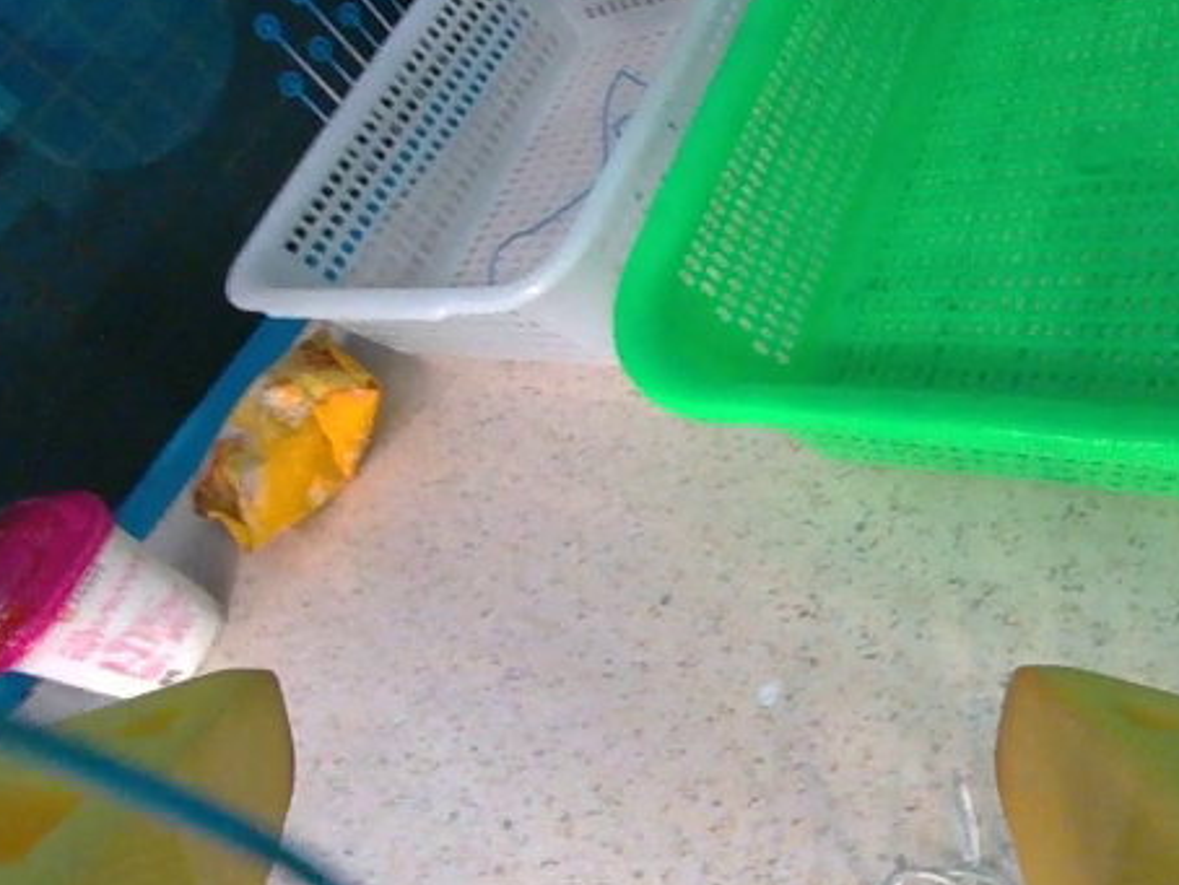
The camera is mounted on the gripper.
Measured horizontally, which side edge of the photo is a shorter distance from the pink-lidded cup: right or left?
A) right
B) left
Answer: B)
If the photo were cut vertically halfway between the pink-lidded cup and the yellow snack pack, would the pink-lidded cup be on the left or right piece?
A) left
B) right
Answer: A)
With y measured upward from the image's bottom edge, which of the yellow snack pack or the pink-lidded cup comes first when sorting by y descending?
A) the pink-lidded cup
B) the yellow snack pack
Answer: B)
